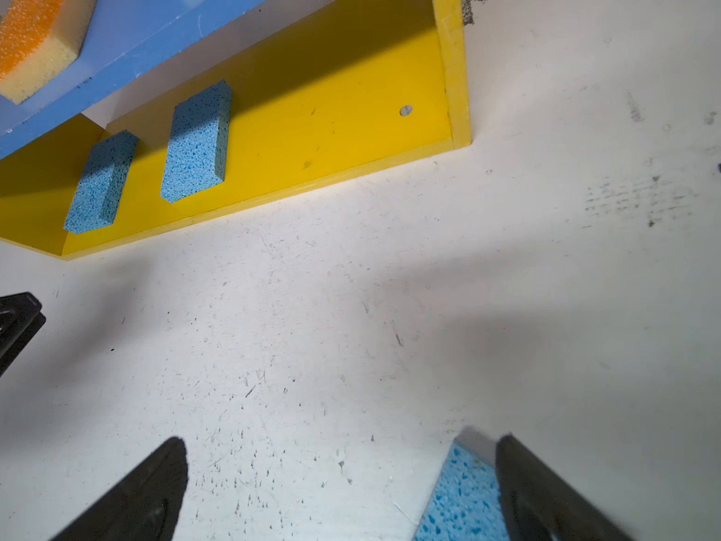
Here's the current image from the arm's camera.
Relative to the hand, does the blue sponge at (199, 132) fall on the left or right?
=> left
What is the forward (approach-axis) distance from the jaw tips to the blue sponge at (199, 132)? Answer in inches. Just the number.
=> 11.6
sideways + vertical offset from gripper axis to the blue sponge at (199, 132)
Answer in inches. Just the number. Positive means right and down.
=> -6.0, -2.6
